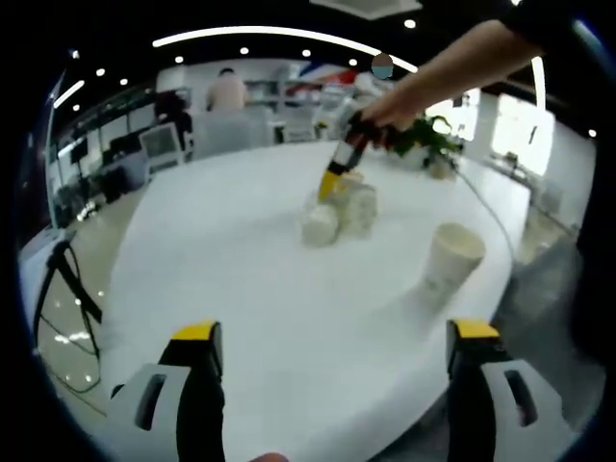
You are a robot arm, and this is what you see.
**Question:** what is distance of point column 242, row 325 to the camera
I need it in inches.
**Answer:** about 8.4 in

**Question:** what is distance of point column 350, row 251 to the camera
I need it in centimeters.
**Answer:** about 34.3 cm

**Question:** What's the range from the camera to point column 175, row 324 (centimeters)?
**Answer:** about 19.3 cm

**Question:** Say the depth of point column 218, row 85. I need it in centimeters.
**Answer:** about 152.9 cm

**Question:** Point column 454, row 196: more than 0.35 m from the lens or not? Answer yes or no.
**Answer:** yes

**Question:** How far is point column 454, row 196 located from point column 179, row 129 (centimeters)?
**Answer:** about 222.6 cm

